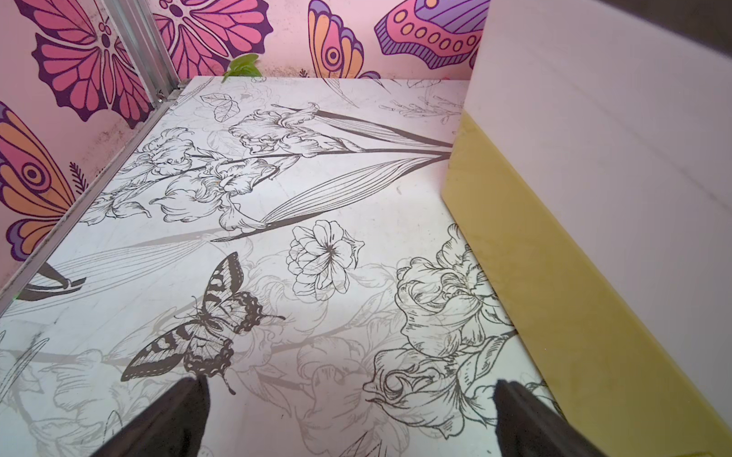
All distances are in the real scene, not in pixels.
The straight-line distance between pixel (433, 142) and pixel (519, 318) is seven inches.
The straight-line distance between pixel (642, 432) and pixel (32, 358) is twelve inches.
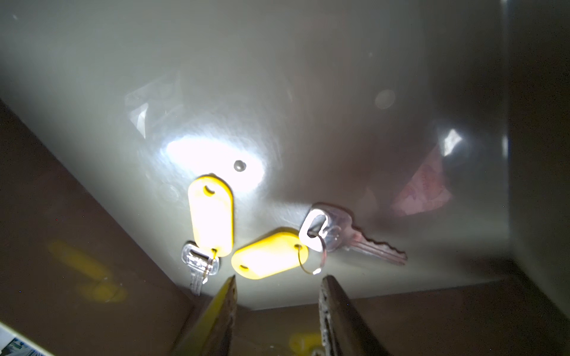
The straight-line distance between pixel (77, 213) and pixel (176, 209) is two inches.
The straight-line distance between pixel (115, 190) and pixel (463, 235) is seven inches.
